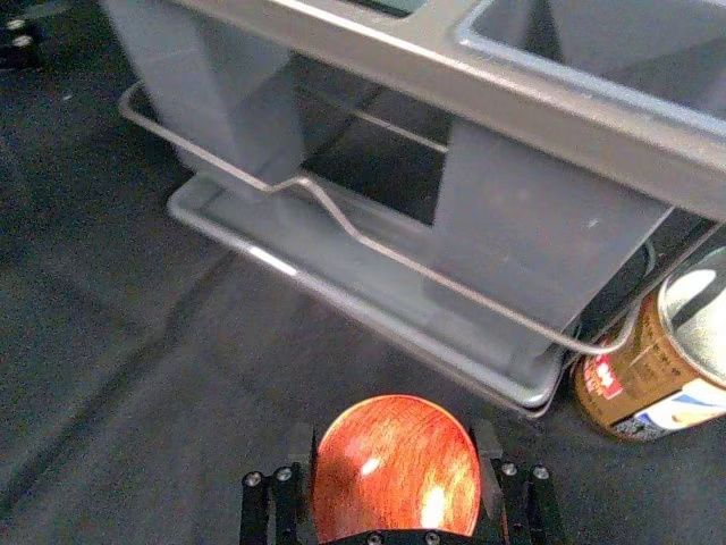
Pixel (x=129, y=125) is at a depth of 0.32 meters.
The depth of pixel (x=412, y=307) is 0.23 meters.
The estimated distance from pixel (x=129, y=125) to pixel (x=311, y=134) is 0.13 meters.
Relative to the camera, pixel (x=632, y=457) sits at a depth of 0.20 meters.
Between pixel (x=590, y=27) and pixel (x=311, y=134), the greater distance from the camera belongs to pixel (x=311, y=134).
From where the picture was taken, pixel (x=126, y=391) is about 0.23 meters away.
